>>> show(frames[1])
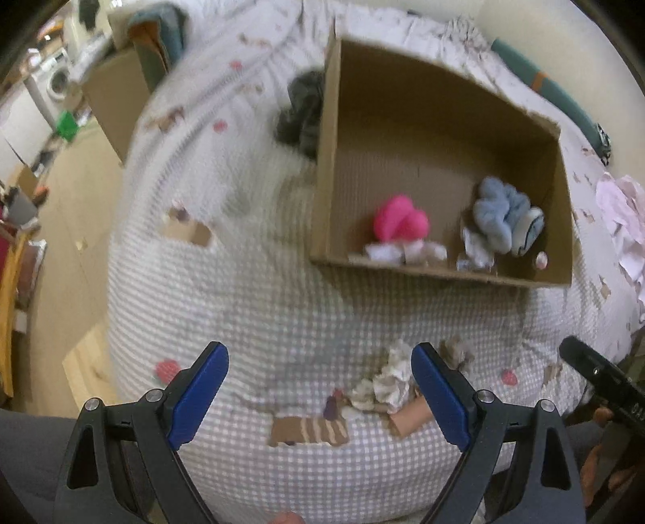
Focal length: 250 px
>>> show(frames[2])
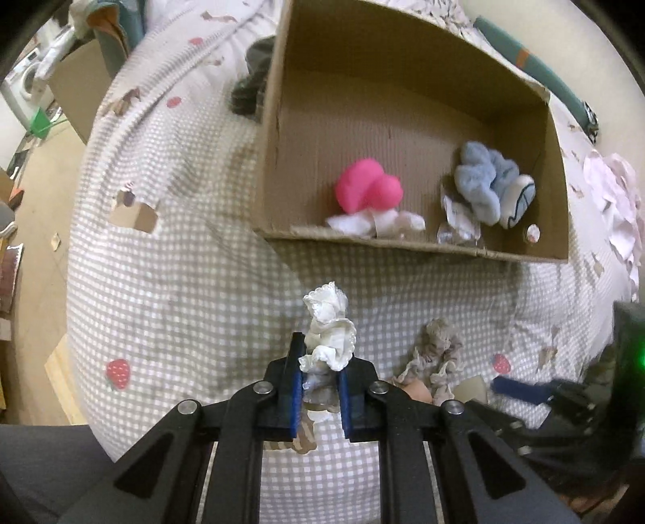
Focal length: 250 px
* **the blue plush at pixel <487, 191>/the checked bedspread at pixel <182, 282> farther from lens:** the blue plush
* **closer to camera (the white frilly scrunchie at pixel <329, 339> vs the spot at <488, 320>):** the white frilly scrunchie at pixel <329, 339>
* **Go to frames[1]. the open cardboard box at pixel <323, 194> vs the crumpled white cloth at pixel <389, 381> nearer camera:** the open cardboard box
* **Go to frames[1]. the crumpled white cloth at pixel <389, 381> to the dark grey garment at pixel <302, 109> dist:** 28.8 cm
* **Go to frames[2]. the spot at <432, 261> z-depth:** 18.8 cm
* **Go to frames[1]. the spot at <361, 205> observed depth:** 23.5 cm
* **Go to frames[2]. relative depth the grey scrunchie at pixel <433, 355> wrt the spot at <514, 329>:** -2.8 cm
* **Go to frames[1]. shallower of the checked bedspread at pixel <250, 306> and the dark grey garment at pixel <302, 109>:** the checked bedspread
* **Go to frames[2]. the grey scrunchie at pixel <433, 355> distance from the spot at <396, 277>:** 6.9 cm
